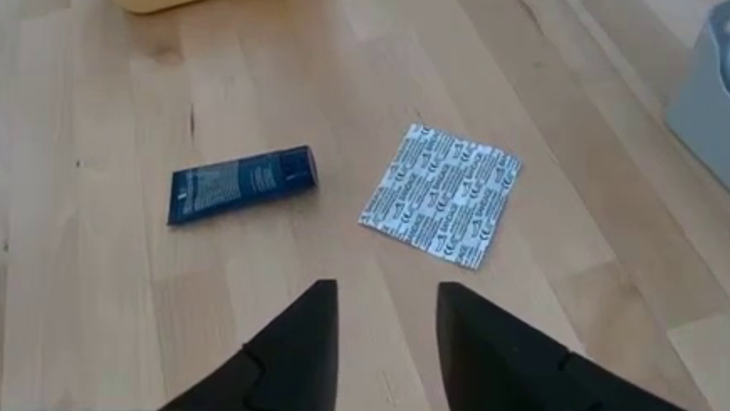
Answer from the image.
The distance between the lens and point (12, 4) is 0.494 m.
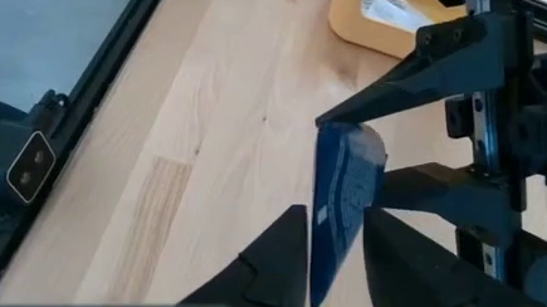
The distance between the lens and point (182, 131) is 0.385 m.
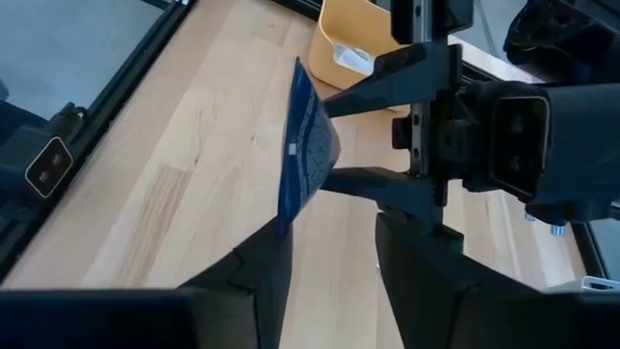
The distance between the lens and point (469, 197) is 0.488 m.
